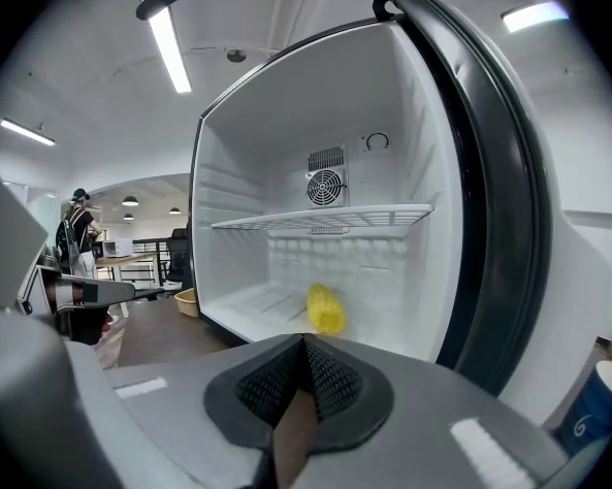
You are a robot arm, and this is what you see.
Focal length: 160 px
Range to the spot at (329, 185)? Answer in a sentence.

The spot at (329, 185) has a depth from the camera of 34.0 centimetres.

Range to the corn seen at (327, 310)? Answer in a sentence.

The corn seen at (327, 310) has a depth from the camera of 18.6 centimetres.

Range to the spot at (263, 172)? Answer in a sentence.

The spot at (263, 172) has a depth from the camera of 41.8 centimetres.

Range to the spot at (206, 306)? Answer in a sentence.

The spot at (206, 306) has a depth from the camera of 28.0 centimetres.

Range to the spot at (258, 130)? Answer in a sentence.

The spot at (258, 130) has a depth from the camera of 31.0 centimetres.

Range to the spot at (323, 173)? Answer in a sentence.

The spot at (323, 173) has a depth from the camera of 34.9 centimetres.

